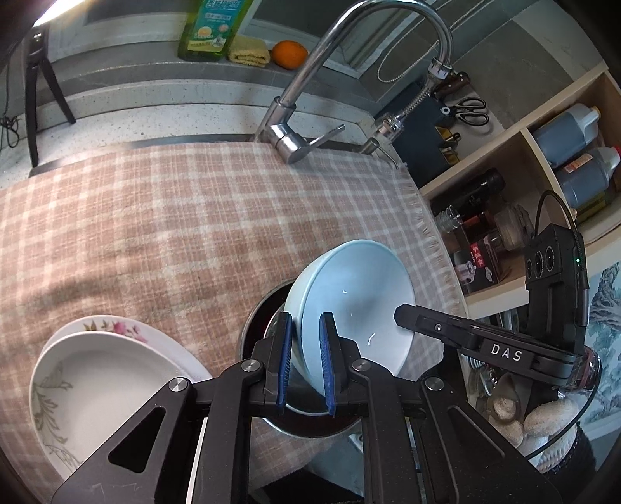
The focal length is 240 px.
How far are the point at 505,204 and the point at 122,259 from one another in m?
0.813

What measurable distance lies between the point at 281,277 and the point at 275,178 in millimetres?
140

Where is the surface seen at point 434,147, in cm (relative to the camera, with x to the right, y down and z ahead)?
(31.5, -26.9, 48.0)

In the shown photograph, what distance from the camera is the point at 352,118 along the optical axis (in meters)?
0.551

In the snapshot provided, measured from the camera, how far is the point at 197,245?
9.13 inches

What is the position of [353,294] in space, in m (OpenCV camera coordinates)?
(0.035, 0.027, 0.171)

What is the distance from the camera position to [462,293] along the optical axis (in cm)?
46.2

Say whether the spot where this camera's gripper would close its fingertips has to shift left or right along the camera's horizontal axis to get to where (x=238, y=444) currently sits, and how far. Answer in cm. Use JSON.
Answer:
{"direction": "left", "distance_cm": 1.7}

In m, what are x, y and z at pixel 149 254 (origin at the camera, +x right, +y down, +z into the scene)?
(-0.157, -0.003, 0.202)

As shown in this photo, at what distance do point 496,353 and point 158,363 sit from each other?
219 millimetres

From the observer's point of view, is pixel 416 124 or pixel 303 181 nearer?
pixel 303 181

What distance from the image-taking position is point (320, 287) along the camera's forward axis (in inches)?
6.18

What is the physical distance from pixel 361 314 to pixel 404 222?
339mm

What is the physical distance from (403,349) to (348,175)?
12.78 inches

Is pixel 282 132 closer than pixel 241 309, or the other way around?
pixel 241 309

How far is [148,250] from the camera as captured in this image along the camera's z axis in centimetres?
20.3

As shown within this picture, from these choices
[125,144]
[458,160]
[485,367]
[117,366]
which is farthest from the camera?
[485,367]

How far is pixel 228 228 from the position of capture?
258 mm

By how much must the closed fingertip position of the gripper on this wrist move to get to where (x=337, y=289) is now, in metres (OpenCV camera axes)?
(0.022, -0.013, 0.033)

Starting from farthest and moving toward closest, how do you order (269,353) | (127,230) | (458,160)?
(458,160) → (127,230) → (269,353)

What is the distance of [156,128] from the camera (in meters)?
0.285

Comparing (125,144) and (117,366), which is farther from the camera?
(125,144)

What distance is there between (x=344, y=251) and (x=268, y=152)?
245 millimetres

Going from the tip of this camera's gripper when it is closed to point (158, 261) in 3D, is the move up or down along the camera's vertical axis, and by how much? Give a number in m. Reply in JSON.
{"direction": "up", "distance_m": 0.030}

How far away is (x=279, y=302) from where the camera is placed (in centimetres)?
18.5

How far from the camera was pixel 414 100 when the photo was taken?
299 millimetres

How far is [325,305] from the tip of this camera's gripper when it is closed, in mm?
30
